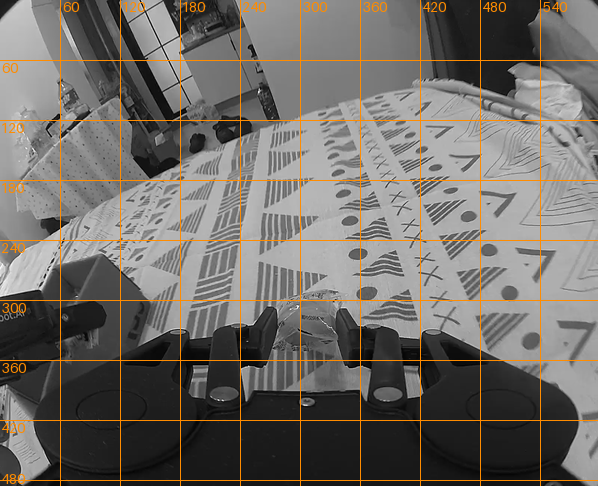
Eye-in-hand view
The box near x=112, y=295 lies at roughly 24 centimetres from the camera.
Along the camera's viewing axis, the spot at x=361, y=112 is 46 centimetres out.
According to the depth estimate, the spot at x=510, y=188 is 24 centimetres from the camera.
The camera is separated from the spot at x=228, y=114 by 222 centimetres.
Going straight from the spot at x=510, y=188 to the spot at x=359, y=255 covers 19 centimetres.
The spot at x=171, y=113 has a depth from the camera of 283 centimetres.
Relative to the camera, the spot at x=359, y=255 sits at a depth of 26 centimetres.
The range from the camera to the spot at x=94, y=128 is 69 centimetres.
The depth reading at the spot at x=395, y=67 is 123 centimetres.
